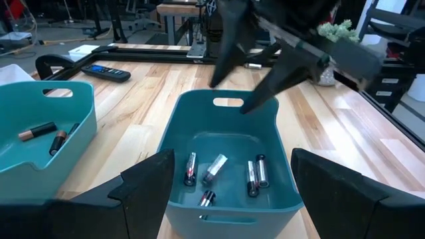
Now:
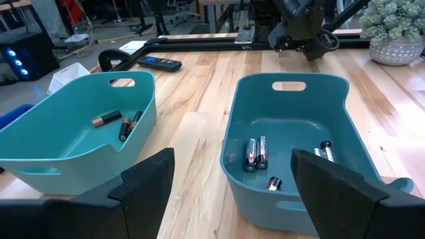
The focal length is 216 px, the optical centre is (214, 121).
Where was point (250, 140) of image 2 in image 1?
[191, 154]
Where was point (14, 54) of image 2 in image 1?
out of view
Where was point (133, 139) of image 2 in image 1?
[63, 154]
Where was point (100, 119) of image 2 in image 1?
[29, 132]
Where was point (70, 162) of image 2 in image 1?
out of view
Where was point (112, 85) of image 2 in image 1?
[46, 95]
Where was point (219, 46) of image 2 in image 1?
[171, 58]
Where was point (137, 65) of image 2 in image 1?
[81, 73]
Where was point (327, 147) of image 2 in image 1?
[260, 160]
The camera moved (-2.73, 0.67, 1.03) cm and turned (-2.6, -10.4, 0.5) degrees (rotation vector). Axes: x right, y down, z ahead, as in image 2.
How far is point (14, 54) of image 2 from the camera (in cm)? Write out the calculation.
Match in image 1: out of view, so can't triangulate
Depth ≈ 275.2 cm
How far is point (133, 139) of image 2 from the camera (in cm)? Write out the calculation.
Match in image 1: (63, 154)
Lens distortion: small
With the camera's turn undone = (63, 154) rotated by (2.6, 10.4, -0.5) degrees = (116, 142)
Shift in x = 116 − 133 = -17 px
Pixels from centre = 116 − 214 = -98 px
Depth = (focal length × move right − pixels from centre × move ahead) ÷ shift = (216 × (-2.73) − (-98) × 1.03) ÷ (-17) = (-589.68 − (-100.94)) ÷ (-17) = -488.74 ÷ (-17) = 28.7 cm
